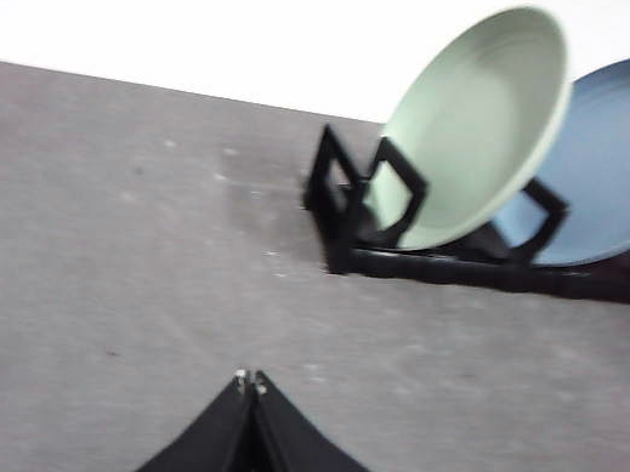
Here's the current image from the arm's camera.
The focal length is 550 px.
With respect to the fingers, the plate at (477, 120) is located on the right.
The picture puts the plate at (477, 120) at a depth of 46 cm.
